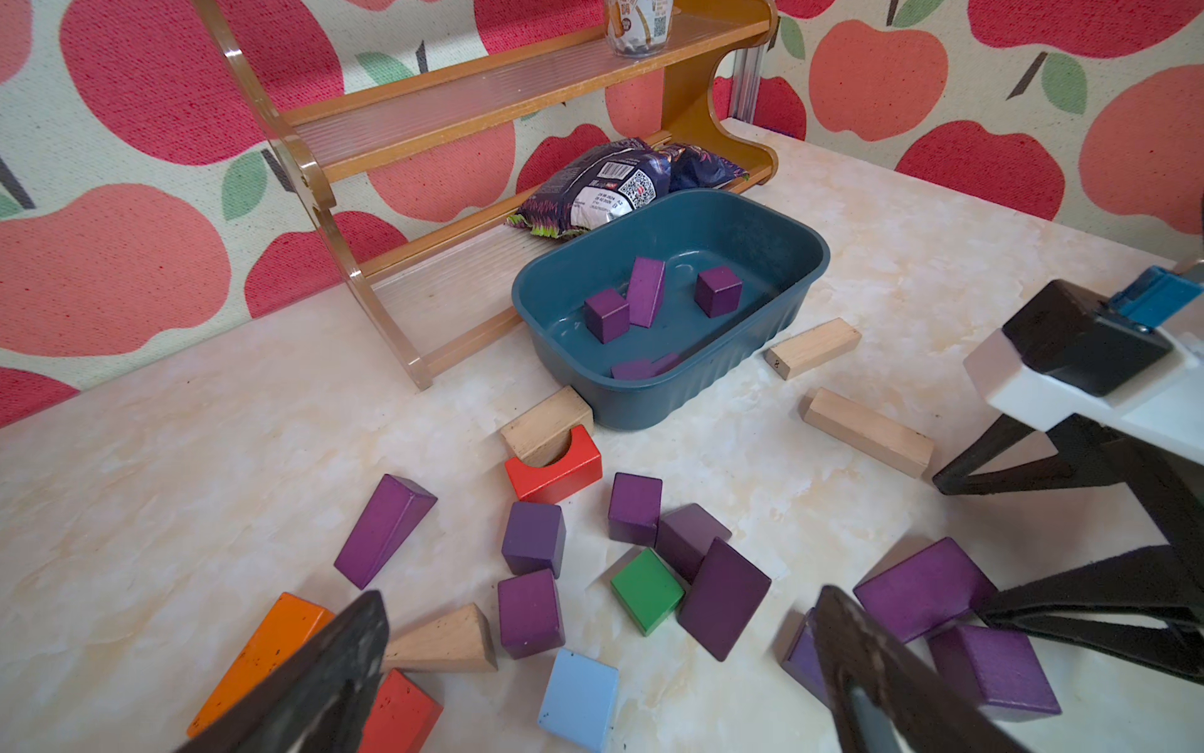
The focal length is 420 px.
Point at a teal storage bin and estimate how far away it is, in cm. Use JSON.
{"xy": [659, 398], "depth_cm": 27.5}
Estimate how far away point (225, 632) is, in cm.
24.3
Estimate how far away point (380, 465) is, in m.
0.311
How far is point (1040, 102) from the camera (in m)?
0.478
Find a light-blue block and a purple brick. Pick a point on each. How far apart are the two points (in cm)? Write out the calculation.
Light-blue block: at (579, 691), depth: about 19.0 cm
Purple brick: at (532, 612), depth: about 21.3 cm
Offset across the image: about 3.2 cm
Depth offset = 21.3 - 19.0 = 2.3 cm
Straight-line distance = sqrt(offset across the image^2 + depth offset^2) = sqrt(3.2^2 + 2.3^2) = 3.9 cm
